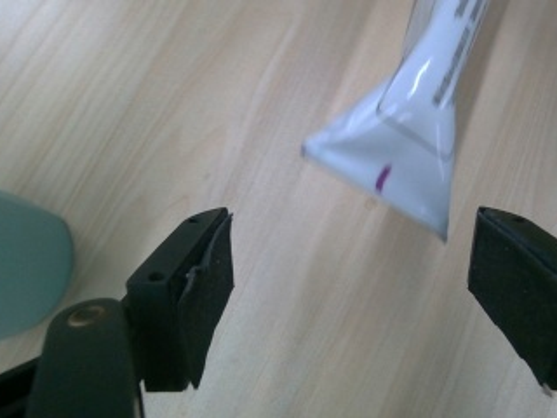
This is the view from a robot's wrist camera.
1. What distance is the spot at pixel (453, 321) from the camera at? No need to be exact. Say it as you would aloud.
Seventeen centimetres.
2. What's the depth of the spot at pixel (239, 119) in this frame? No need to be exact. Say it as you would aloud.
Twenty centimetres.
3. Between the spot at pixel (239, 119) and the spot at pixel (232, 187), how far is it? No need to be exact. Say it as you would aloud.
Four centimetres.
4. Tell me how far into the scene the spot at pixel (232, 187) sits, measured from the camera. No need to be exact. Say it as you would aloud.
Twenty centimetres.
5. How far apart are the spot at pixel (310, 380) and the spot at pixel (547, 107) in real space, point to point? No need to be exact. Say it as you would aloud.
Eighteen centimetres.
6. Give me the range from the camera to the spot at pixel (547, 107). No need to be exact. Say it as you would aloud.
Eighteen centimetres.
